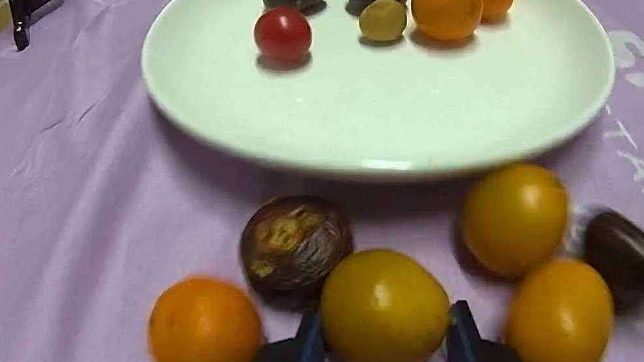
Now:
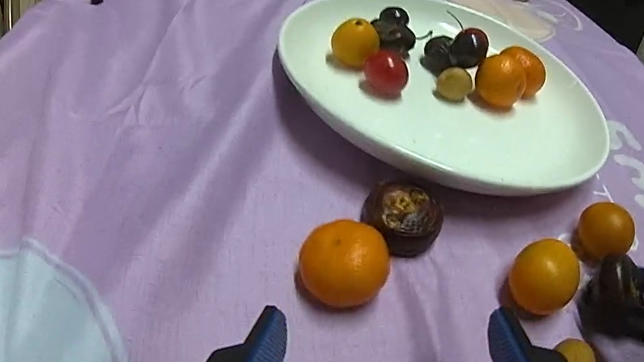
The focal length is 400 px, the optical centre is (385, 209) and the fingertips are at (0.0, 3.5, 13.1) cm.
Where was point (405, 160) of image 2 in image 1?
[293, 167]
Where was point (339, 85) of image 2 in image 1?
[227, 69]
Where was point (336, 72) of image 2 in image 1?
[231, 52]
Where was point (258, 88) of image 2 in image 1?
[134, 105]
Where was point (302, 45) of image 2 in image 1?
[182, 34]
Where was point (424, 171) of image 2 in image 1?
[327, 174]
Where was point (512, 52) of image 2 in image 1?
out of view
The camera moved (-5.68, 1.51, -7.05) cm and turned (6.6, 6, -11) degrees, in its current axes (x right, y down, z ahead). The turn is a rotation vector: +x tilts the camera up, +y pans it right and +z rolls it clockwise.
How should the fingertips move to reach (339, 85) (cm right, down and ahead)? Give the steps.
Same point in image 1: (227, 69)
Lens distortion: large, but it mostly cancels out here
Corrected for the turn = (227, 69) rotated by (-6.6, -6, 11) degrees = (210, 82)
Shift in x = 210 - 339 = -129 px
Pixels from centre = 210 - 385 = -175 px
Depth = (focal length * move right - pixels from centre * move ahead) / shift = (400 * (-5.68) - (-175) * (-7.05)) / (-129) = (-2272 - 1233.75) / (-129) = -3505.75 / (-129) = 27.2 cm
Right of the camera ~ -3.3 cm
Down from the camera ~ -8.8 cm
From the fingertips = (right, down, depth) - fingertips = (-3.3, -8.8, 27.2) - (0.0, 3.5, 13.1) = (-3.3, -12.3, 14.1) cm
Is that point where the fingertips would close? no
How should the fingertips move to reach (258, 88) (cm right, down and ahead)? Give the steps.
Same point in image 1: (134, 105)
Lens distortion: too large to triangulate
Depth by eye ~ 23.8 cm
Right of the camera ~ -8.1 cm
Down from the camera ~ -7.7 cm
From the fingertips = (right, down, depth) - fingertips = (-8.1, -7.7, 23.8) - (0.0, 3.5, 13.1) = (-8.1, -11.2, 10.7) cm
Is that point where the fingertips would close? no
